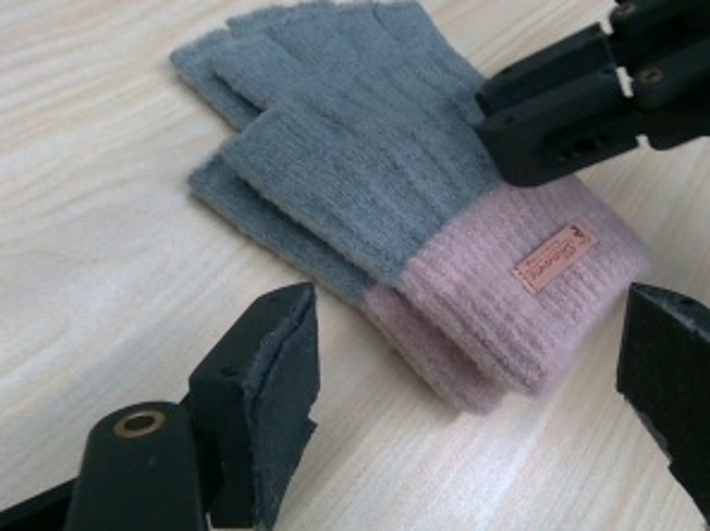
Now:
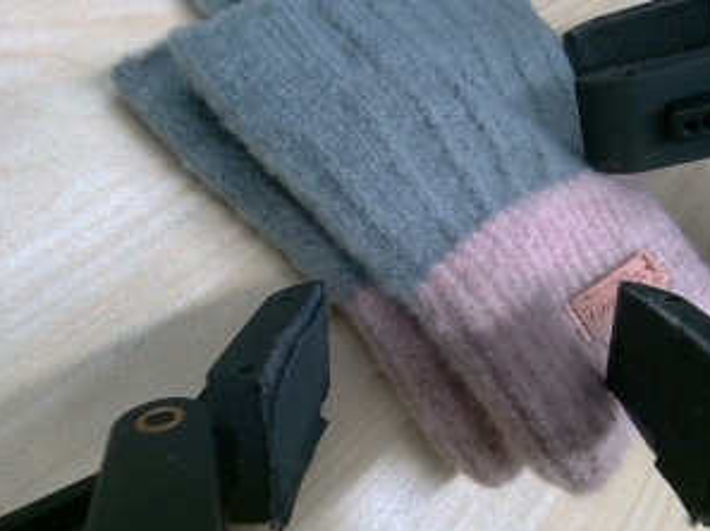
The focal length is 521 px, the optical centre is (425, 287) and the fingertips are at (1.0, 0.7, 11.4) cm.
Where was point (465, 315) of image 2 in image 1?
[434, 286]
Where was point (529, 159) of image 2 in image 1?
[476, 171]
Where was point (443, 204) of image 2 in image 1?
[412, 220]
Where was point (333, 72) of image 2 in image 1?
[326, 146]
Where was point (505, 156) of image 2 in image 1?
[456, 175]
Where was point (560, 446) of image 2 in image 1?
[513, 362]
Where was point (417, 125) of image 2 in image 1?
[387, 168]
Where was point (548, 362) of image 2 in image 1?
[497, 307]
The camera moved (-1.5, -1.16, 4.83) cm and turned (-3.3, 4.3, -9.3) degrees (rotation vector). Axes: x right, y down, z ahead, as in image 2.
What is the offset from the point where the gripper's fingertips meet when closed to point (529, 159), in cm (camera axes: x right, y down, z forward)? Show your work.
Same point in image 1: (476, 171)
Lens distortion: small
Without the rotation = (476, 171) rotated by (3.3, -4.3, 9.3) degrees = (458, 147)
Disparity in x = 458 - 529 = -71 px
Pixels from centre = 458 - 425 = 33 px
Depth = (focal length * move right - pixels from centre * move ahead) / disparity = (521 * (-1.5) - 33 * 4.83) / (-71) = (-781.5 - 159.39) / (-71) = -940.89 / (-71) = 13.3 cm
Right of the camera = (x - centre x) * depth / focal length = (529 - 425) * 13.3 / 521 = 2.7 cm
Down from the camera = (y - centre y) * depth / focal length = (159 - 287) * 13.3 / 521 = -3.3 cm
Offset = (right, down, depth) - fingertips = (2.7, -3.3, 13.3) - (1.0, 0.7, 11.4) = (1.7, -4.0, 1.9) cm
Is that point where the fingertips would close? no
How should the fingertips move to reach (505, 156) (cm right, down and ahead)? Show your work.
Same point in image 1: (456, 175)
Lens distortion: small
Without the rotation = (456, 175) rotated by (3.3, -4.3, 9.3) degrees = (438, 147)
Disparity in x = 438 - 505 = -67 px
Pixels from centre = 438 - 425 = 13 px
Depth = (focal length * move right - pixels from centre * move ahead) / disparity = (521 * (-1.5) - 13 * 4.83) / (-67) = (-781.5 - 62.79) / (-67) = -844.29 / (-67) = 12.6 cm
Right of the camera = (x - centre x) * depth / focal length = (505 - 425) * 12.6 / 521 = 1.9 cm
Down from the camera = (y - centre y) * depth / focal length = (156 - 287) * 12.6 / 521 = -3.2 cm
Offset = (right, down, depth) - fingertips = (1.9, -3.2, 12.6) - (1.0, 0.7, 11.4) = (0.9, -3.9, 1.2) cm
Is that point where the fingertips would close? no
